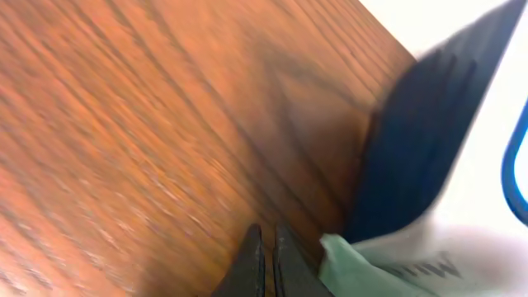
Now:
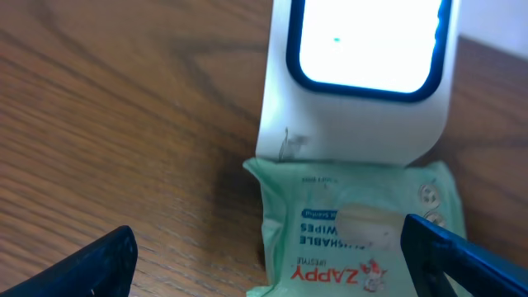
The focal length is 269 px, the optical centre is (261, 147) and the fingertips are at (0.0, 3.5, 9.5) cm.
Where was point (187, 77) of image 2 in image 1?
[265, 94]
